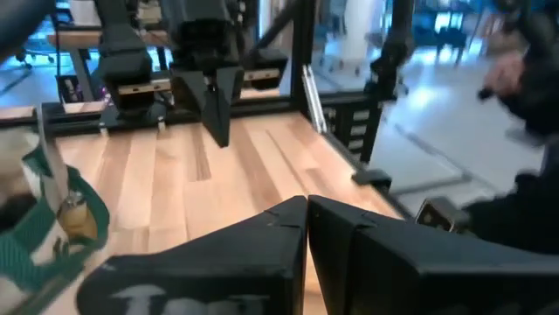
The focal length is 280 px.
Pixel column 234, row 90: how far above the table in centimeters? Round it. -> 17
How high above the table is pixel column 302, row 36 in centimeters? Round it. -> 17
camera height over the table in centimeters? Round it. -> 26
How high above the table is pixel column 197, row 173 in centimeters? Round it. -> 0
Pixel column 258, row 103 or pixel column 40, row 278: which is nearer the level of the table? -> pixel column 258, row 103
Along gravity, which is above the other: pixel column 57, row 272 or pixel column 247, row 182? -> pixel column 57, row 272
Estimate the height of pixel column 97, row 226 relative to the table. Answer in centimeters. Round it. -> 8
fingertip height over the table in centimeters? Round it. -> 19
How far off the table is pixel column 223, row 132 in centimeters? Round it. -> 14
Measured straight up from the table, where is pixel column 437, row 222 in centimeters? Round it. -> 4
